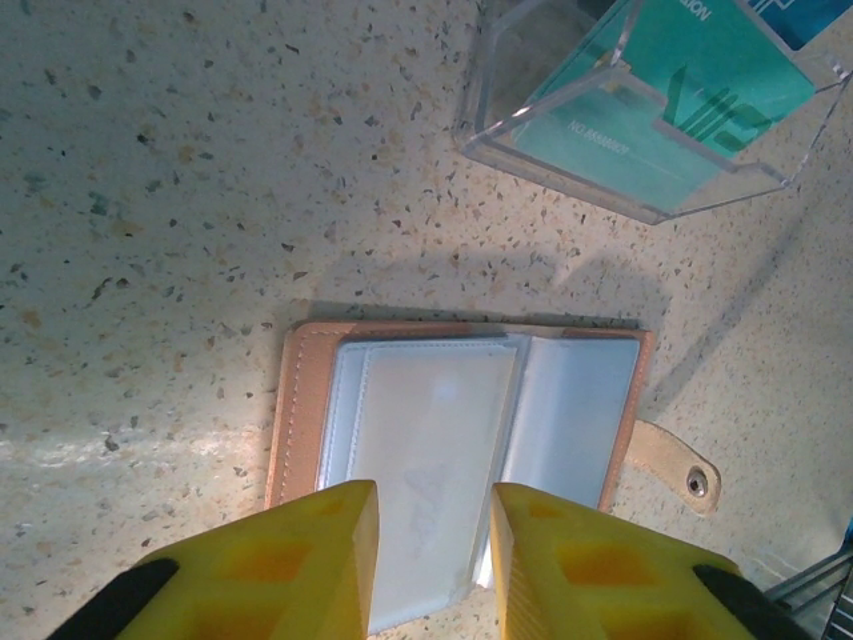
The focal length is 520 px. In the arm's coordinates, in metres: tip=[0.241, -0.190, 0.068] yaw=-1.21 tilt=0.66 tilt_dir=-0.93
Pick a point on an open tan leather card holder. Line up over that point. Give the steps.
Open tan leather card holder: at (573, 402)
Going straight down, the gripper lands at: (315, 405)
Error right in the picture ≈ 0.097 m
Error up in the picture ≈ -0.025 m
Picture right, in the arm's axes = (cos(yaw), sin(yaw)) = (cos(-1.21), sin(-1.21)) = (0.353, -0.936)
Picture up, in the arm's axes = (-sin(yaw), cos(yaw)) = (0.936, 0.353)
Move = error right × picture right + error up × picture up = 0.097 × (0.353, -0.936) + (-0.025) × (0.936, 0.353) = (0.011, -0.100) m
New position = tip + move = (0.241, -0.190) + (0.011, -0.100) = (0.252, -0.290) m
Length of the move = √(0.011² + (-0.100)²) = 0.101 m
Lined up to begin with (within 0.02 m)? 0.101 ≥ 0.02, so no
